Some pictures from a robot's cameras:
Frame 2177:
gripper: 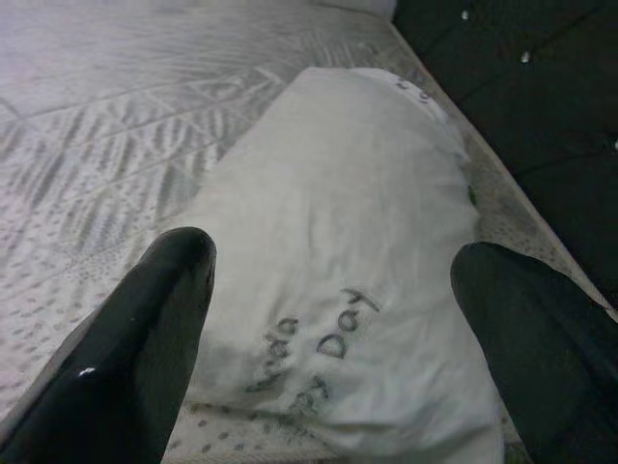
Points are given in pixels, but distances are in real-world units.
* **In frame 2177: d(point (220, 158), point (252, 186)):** 275 mm
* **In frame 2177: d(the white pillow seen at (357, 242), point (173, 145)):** 416 mm
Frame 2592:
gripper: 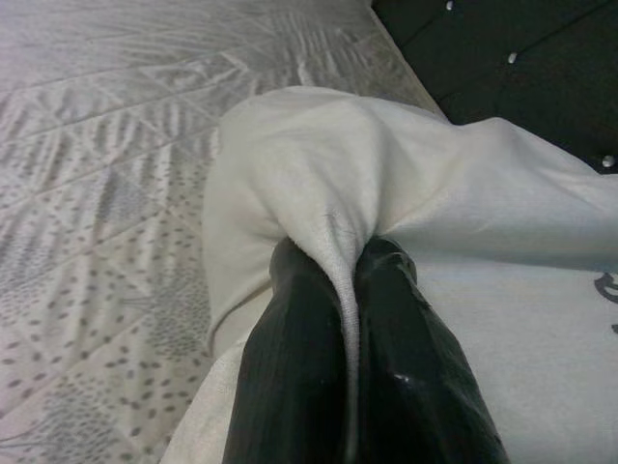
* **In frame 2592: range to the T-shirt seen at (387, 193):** 105 mm
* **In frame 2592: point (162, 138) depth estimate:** 580 mm
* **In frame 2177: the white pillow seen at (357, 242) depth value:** 361 mm
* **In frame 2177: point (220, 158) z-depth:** 647 mm
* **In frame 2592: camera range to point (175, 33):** 804 mm
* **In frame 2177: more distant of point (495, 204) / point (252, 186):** point (495, 204)
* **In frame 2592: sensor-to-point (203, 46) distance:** 803 mm
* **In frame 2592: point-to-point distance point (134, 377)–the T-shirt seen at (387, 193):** 344 mm
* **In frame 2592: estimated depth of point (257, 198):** 111 mm
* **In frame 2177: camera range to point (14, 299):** 408 mm
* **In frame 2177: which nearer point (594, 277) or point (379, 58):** point (594, 277)
